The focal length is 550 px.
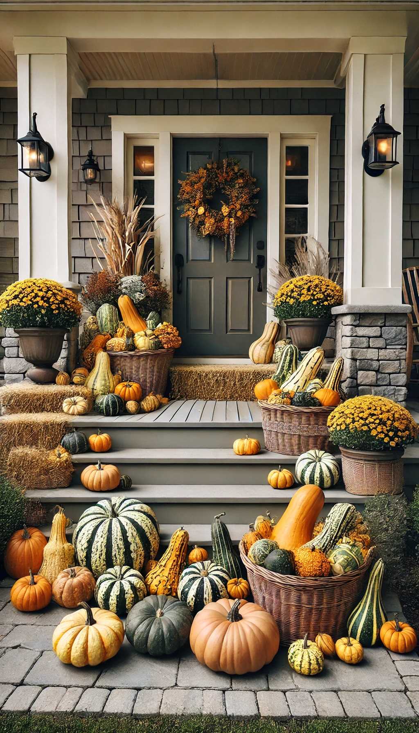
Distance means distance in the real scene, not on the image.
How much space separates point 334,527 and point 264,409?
1102mm

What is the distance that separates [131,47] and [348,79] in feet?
5.48

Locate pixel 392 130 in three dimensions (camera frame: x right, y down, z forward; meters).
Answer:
(1.25, -1.61, 3.73)

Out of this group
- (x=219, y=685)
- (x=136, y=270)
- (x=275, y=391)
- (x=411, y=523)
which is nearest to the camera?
(x=219, y=685)

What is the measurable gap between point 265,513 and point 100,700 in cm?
139

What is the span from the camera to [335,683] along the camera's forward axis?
2049 millimetres

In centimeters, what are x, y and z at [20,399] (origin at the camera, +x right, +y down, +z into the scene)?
(-128, 23, 369)

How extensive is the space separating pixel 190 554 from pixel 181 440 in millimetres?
987

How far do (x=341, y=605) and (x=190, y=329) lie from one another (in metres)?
3.45

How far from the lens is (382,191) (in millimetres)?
3979

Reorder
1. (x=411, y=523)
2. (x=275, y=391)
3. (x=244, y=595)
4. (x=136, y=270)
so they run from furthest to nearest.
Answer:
(x=136, y=270)
(x=275, y=391)
(x=411, y=523)
(x=244, y=595)

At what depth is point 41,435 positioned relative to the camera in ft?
11.3

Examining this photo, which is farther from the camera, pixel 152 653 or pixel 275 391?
pixel 275 391

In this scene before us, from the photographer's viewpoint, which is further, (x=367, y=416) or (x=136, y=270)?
(x=136, y=270)

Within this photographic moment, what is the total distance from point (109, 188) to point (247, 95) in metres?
1.58

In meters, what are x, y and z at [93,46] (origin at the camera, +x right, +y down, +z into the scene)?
(-0.89, -2.46, 4.20)

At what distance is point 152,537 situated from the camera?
2.72m

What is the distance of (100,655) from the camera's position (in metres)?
2.10

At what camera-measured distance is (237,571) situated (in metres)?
2.61

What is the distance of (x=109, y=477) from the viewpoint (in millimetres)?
3131

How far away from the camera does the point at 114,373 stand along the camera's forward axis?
4270mm

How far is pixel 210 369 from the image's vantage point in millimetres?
4594
